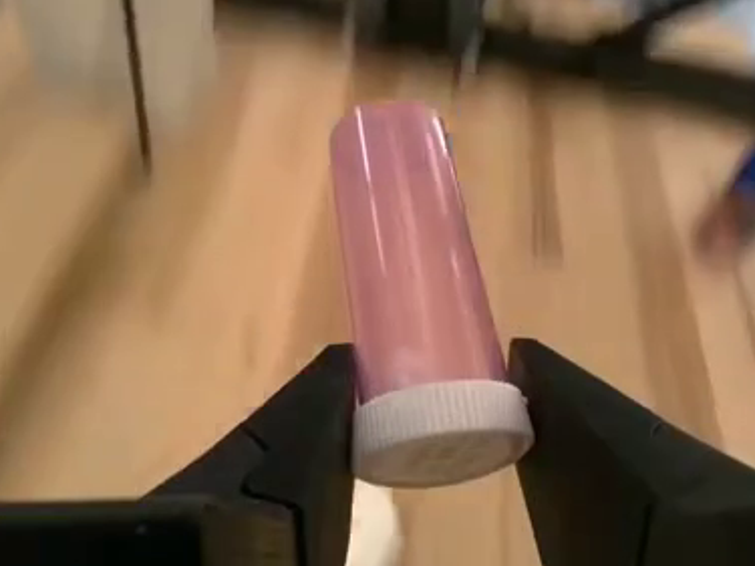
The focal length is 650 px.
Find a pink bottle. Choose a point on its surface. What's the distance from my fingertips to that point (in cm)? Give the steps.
Where the fingertips would meet: pixel (427, 374), depth ≈ 11.0 cm
Pink bottle: pixel (417, 311), depth ≈ 9.4 cm
Ahead = object depth - fingertip depth = 9.4 - 11.0 = -1.6 cm
Right of the fingertips ≈ -0.3 cm
Down from the fingertips ≈ -1.2 cm
Total distance = √(ahead² + right² + down²) = √((-1.6)² + (-0.3)² + (-1.2)²) = 2.0 cm
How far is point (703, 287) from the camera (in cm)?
44.9
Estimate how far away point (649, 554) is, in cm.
6.1
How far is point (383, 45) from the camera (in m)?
0.573
